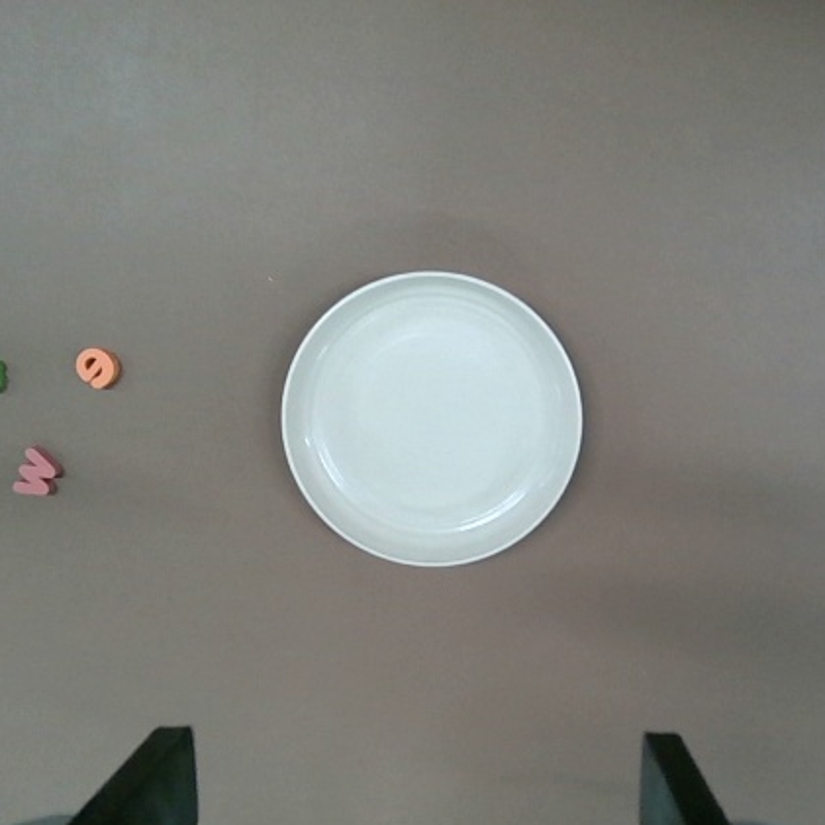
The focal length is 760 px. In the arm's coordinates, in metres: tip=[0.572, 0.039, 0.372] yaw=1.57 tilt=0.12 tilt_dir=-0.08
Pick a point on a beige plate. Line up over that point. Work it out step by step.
Beige plate: pixel (432, 418)
Where the gripper would land: (459, 436)
Offset right in the image ≈ -0.018 m
Offset up in the image ≈ 0.012 m
Image right, in the arm's axes = (cos(yaw), sin(yaw)) = (cos(1.57), sin(1.57)) = (0.001, 1.000)
Image up, in the arm's axes = (-sin(yaw), cos(yaw)) = (-1.000, 0.001)
Move = offset right * image right + offset up * image up = -0.018 * (0.001, 1.000) + 0.012 * (-1.000, 0.001) = (-0.012, -0.018) m
New position = tip + move = (0.572, 0.039) + (-0.012, -0.018) = (0.560, 0.021) m
Distance to move = sqrt((-0.012)^2 + (-0.018)^2) = 0.022 m
Lined up before the move (within 0.02 m)? 0.022 >= 0.02, so no
